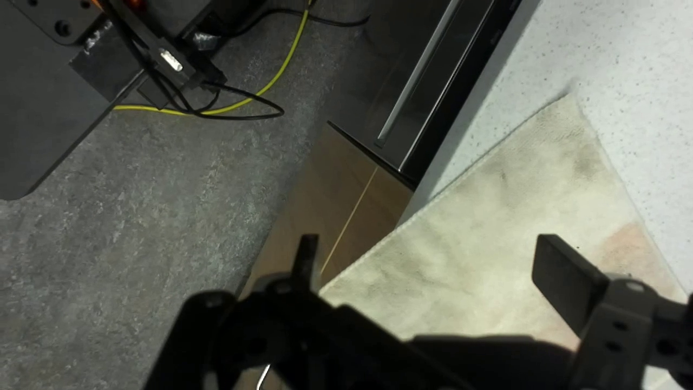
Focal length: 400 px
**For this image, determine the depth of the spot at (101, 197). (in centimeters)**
About 111.7 cm.

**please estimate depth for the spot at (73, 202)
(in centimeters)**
About 110.9 cm.

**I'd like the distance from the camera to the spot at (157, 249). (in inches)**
About 46.5 in.

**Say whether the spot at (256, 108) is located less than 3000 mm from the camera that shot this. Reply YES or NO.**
YES.

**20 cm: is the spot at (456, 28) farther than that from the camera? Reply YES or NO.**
YES.

